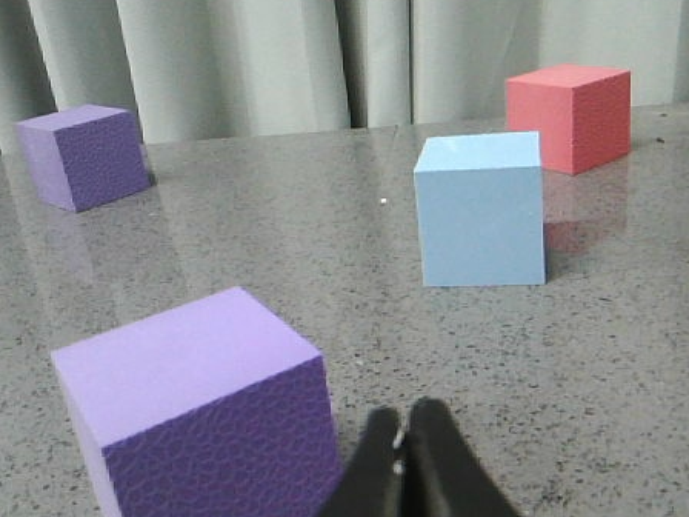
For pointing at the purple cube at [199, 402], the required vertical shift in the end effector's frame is down.
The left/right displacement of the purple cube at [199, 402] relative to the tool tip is 5.5 cm left.
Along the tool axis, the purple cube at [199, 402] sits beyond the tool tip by 7.1 cm.
